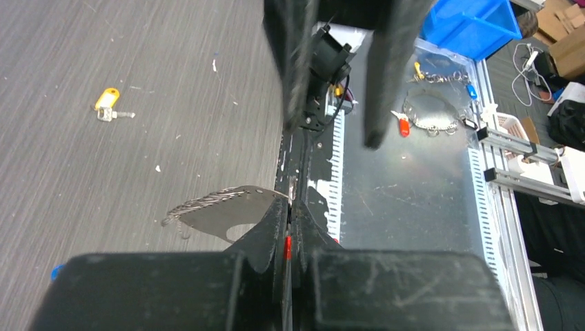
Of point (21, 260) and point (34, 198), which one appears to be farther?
point (34, 198)

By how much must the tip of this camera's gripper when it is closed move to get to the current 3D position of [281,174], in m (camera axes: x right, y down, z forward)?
(-0.016, -0.006, 0.387)

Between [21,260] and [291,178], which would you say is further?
[291,178]

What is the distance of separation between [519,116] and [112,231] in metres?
2.864

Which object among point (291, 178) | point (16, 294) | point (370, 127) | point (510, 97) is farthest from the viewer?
point (510, 97)

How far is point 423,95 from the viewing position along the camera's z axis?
2.420ft

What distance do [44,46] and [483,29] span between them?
0.965 meters

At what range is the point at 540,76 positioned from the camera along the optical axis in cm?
267.3

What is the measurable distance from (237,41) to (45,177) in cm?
41.3

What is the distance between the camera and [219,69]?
576 millimetres

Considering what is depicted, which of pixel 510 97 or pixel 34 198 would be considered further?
pixel 510 97

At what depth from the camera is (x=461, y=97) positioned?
0.786m

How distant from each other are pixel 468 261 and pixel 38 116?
578 mm

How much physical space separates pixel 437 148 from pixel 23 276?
0.766m

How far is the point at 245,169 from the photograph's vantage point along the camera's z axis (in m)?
0.517

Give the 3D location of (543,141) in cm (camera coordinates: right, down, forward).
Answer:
(198.1, -20.9, 232.7)

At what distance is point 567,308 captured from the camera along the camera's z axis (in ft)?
2.088

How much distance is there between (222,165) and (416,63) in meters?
0.584

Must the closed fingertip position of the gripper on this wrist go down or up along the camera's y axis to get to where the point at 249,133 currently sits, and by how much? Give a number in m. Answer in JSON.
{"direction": "up", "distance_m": 0.080}

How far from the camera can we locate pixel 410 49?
10.3 cm

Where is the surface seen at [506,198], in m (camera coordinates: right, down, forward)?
(0.509, 0.073, 0.702)

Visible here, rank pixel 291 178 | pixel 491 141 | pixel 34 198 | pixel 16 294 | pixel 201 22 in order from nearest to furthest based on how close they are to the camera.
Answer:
pixel 16 294
pixel 34 198
pixel 291 178
pixel 201 22
pixel 491 141

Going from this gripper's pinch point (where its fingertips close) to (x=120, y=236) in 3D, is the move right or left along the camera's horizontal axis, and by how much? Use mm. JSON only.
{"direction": "left", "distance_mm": 241}

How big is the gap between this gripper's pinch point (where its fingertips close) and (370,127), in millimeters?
61

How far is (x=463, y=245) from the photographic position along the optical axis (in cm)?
60.8

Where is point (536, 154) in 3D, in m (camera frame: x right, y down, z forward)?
(0.637, -0.033, 0.769)

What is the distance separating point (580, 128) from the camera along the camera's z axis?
2.306 m
